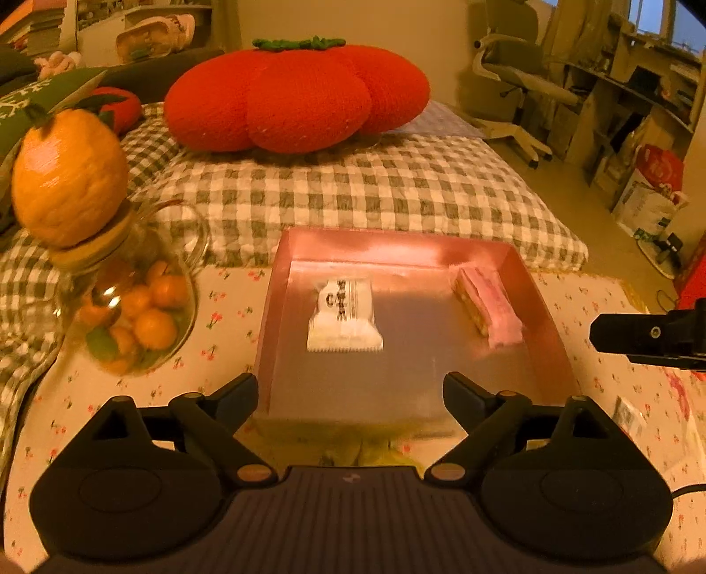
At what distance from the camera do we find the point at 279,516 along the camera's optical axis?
0.047 meters

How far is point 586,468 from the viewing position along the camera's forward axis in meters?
0.050

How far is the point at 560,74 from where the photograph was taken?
1.482 meters

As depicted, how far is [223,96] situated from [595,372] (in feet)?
1.616

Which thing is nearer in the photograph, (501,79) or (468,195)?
(468,195)

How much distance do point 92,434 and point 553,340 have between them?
317mm

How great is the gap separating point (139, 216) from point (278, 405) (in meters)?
0.248

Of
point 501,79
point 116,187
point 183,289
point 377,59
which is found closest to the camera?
point 116,187

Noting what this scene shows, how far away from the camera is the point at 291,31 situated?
1473 millimetres

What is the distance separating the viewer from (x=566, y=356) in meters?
0.234

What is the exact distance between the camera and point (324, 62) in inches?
11.65

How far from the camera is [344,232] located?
0.327 metres

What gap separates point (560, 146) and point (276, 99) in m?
2.253

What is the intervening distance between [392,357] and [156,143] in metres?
0.527

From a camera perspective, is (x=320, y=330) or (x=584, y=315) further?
(x=584, y=315)

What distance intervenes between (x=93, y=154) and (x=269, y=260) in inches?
8.72

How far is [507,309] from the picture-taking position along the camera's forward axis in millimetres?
286

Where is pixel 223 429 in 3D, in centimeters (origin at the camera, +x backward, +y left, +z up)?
(-7.5, 3.2, -3.3)

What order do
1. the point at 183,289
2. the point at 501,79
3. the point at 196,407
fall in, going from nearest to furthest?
the point at 196,407 < the point at 183,289 < the point at 501,79

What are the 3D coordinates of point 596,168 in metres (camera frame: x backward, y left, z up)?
(-1.477, -1.518, 0.806)

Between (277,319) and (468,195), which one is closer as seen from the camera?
(277,319)

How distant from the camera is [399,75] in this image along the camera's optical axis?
0.323 meters

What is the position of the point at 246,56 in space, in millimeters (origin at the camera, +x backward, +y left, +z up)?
(-303, 125, 294)
